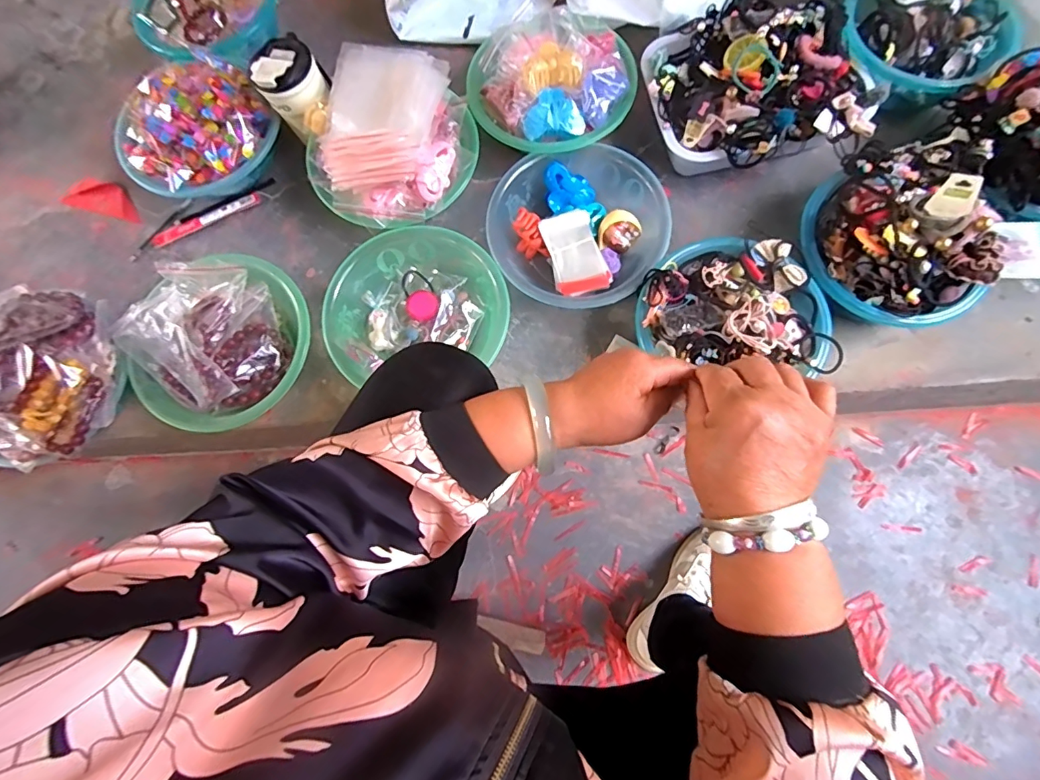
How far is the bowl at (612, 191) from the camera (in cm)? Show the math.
Edge pixels: (485, 225), (672, 225)
True size parallel to the image plane: about 25.9 cm
Size in the image = 672 - 485 = 187 px
Focal length: about 480 px
Distance from the camera = focal length * true size / size in the image = 480 * 25.9 / 187 = 66.5 cm
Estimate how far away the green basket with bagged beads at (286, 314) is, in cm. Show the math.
Edge pixels: (280, 268), (172, 427)
True size parallel to the image plane: about 25.9 cm
Size in the image = sqrt((280 - 172)^2 + (427 - 268)^2) = 192 px
Distance from the camera = focal length * true size / size in the image = 480 * 25.9 / 192 = 64.8 cm
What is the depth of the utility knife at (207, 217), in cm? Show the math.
Edge pixels: (150, 244), (264, 192)
True size parallel to the image plane: about 19.5 cm
Size in the image = sqrt((264 - 150)^2 + (244 - 192)^2) = 125 px
Distance from the camera = focal length * true size / size in the image = 480 * 19.5 / 125 = 74.9 cm
